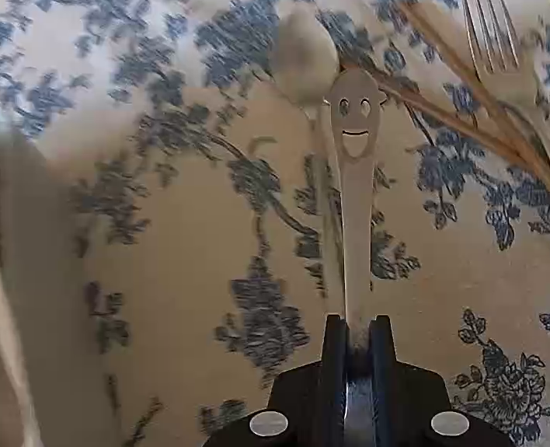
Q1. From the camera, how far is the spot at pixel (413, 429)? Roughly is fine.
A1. 3 in

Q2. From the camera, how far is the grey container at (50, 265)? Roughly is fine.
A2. 6 in

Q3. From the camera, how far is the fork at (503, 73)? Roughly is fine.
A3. 8 in

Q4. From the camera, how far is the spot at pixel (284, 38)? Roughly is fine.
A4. 8 in

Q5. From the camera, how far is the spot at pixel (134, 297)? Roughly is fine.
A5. 7 in

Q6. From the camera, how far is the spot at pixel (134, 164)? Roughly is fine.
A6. 8 in

